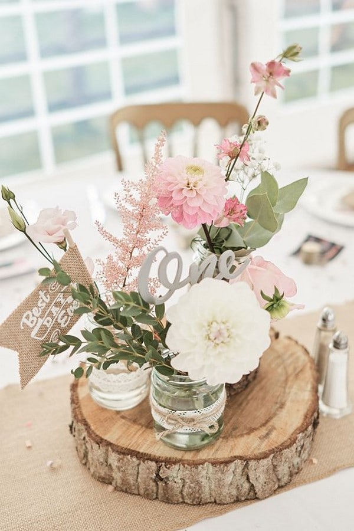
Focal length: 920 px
<question>Tell me the distance between the wooden tree stump slice seen at (222, 463) and the twine bow on jar seen at (188, 418). Reply in plain English.</question>
<answer>From the wooden tree stump slice seen at (222, 463) to the twine bow on jar seen at (188, 418) it is 6.3cm.</answer>
<question>Not the length, the width: how wide is the green foliage sprig seen at (117, 333)? Reply in plain English.</question>
<answer>Edge to edge, the green foliage sprig seen at (117, 333) spans 7.5cm.</answer>
<question>wondering how long the twine bow on jar seen at (188, 418) is
Reply in plain English.</question>
<answer>Along its longest axis, the twine bow on jar seen at (188, 418) measures 7.6cm.</answer>
<question>Report the longest visible dimension of the pink astilbe spray seen at (134, 228). Reply in plain English.</question>
<answer>The object referred to as the pink astilbe spray seen at (134, 228) is roughly 17.3cm long.</answer>
<question>What's the biggest dimension of the wooden tree stump slice seen at (222, 463)? Reply in plain English.</question>
<answer>The longest side of the wooden tree stump slice seen at (222, 463) is approximately 27.2cm.</answer>
<question>Depth reading at the green foliage sprig seen at (117, 333)? Reply in plain English.</question>
<answer>By my estimate, the green foliage sprig seen at (117, 333) is 100.4cm from the camera.</answer>
<question>Sanity check: how long is the glass pepper shaker seen at (323, 343) really? Reply in plain English.</question>
<answer>Based on the photo, the length of the glass pepper shaker seen at (323, 343) is estimated at 11.6cm.</answer>
